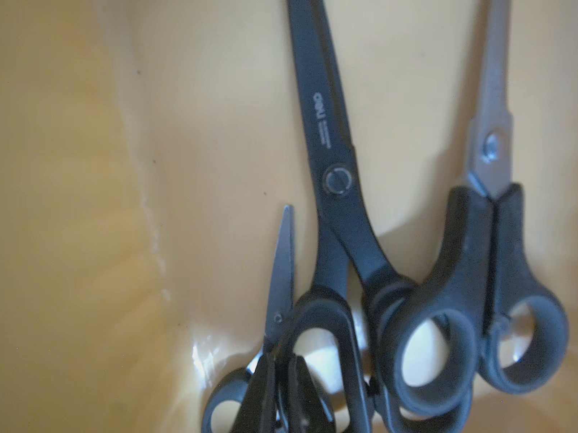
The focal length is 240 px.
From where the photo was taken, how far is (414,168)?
0.285 ft

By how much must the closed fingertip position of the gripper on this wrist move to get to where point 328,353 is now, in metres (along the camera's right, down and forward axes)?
(0.017, 0.000, 0.004)

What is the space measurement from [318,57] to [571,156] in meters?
0.09

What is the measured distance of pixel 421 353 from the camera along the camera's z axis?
0.307 ft

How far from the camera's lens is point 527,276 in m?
0.08

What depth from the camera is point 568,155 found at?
0.08 metres

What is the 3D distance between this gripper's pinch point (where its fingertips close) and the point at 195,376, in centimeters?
4.7

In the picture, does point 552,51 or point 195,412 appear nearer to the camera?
point 552,51

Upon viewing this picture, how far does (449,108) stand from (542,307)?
7.0 cm

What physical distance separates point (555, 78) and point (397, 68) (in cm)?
4.8

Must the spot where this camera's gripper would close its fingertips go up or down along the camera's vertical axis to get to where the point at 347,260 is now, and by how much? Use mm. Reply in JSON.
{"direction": "up", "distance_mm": 37}

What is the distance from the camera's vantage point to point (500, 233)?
79mm

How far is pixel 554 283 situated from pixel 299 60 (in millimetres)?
113

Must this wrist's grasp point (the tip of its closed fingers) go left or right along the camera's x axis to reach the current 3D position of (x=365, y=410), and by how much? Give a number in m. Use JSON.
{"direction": "right", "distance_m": 0.029}

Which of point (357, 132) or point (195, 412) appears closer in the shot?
point (357, 132)

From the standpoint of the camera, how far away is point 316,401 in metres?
0.07

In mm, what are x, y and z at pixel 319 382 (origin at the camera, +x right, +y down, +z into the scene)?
(13, 66, 102)

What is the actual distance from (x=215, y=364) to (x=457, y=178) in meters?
0.12

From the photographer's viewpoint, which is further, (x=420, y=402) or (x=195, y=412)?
(x=195, y=412)

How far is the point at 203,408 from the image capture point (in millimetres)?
110

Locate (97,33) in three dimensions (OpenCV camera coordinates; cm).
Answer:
(-6.0, -5.4, 7.7)

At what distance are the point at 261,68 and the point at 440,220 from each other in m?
0.08

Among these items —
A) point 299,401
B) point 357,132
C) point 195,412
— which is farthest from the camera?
point 195,412

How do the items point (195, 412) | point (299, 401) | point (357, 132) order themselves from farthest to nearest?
point (195, 412)
point (357, 132)
point (299, 401)

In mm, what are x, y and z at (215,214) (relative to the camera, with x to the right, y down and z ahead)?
(-27, -1, 89)

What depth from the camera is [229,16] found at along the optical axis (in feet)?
0.25

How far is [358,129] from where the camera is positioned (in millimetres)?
85
